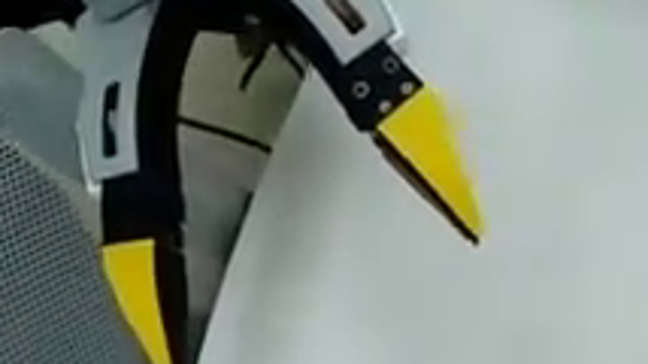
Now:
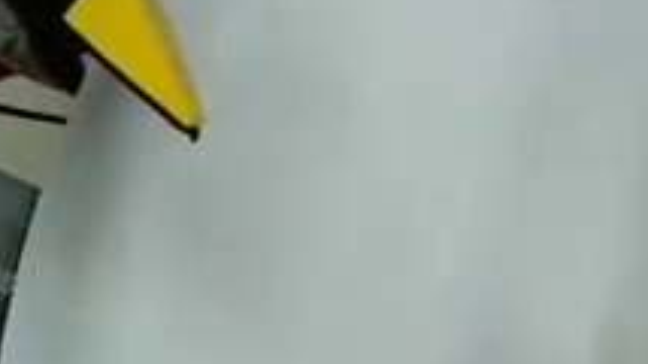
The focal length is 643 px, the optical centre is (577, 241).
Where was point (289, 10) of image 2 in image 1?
[474, 75]
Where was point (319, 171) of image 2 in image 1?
[513, 207]
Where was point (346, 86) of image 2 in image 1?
[530, 143]
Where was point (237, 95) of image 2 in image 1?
hidden
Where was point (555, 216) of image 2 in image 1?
out of view
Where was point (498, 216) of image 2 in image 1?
out of view
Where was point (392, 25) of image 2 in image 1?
[562, 99]
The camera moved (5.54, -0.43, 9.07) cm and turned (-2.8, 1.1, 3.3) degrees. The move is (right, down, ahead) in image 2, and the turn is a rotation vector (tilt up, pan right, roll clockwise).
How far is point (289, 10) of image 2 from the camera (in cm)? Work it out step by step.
Same point in image 1: (474, 75)
Lens distortion: too large to triangulate
Depth by eye ≈ 24.4 cm
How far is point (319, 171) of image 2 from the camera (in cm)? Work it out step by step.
Same point in image 1: (513, 207)
Lens distortion: too large to triangulate
Depth by eye ≈ 22.1 cm
